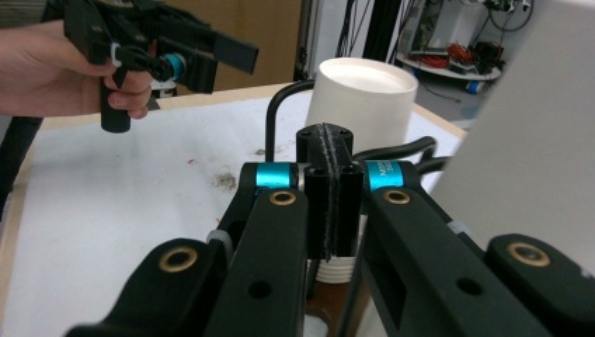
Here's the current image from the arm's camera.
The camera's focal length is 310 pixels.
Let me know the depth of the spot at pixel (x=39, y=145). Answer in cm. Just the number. 33.1
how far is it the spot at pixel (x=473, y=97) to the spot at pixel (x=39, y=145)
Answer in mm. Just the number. 2890
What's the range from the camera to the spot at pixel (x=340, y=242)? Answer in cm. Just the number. 8.9
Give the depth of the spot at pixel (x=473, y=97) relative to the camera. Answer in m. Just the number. 2.549
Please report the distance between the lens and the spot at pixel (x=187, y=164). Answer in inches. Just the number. 12.9
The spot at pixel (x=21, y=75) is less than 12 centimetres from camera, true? No.
